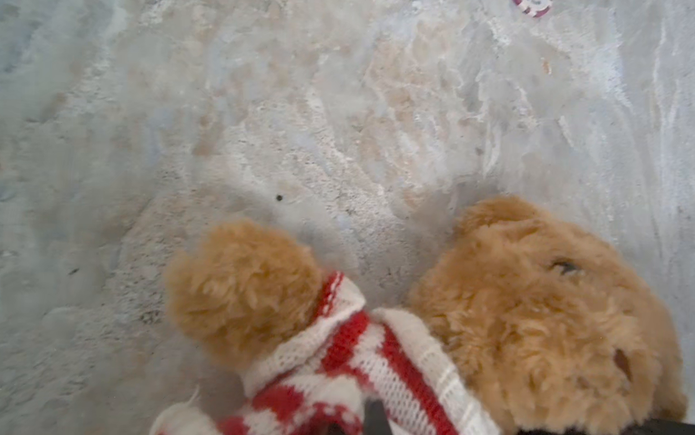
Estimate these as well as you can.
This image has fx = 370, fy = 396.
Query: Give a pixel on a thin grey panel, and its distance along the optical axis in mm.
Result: No thin grey panel visible
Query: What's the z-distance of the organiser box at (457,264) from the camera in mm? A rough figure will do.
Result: Not visible
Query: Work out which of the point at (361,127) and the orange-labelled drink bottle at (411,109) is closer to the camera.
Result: Not found
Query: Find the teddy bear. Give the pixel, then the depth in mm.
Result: (534,323), 126 mm
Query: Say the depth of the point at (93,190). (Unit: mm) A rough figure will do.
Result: 136 mm
